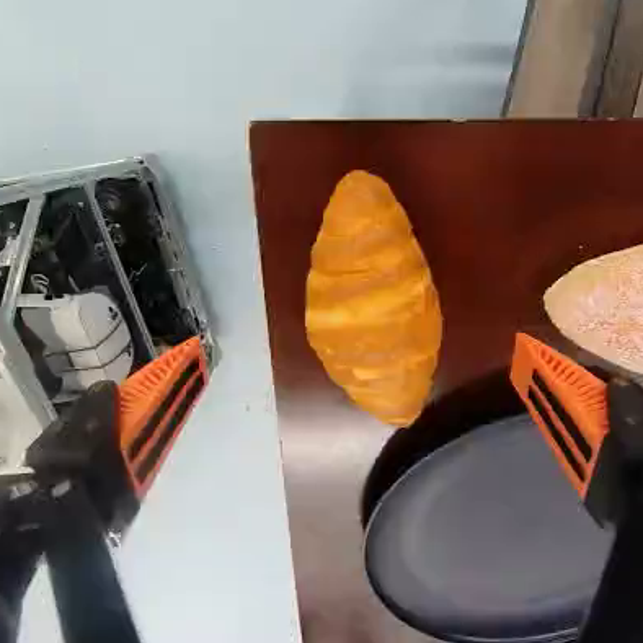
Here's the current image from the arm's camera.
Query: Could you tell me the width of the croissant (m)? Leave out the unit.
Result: 0.063
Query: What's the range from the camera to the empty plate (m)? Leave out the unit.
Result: 0.285
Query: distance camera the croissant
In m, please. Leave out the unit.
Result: 0.172
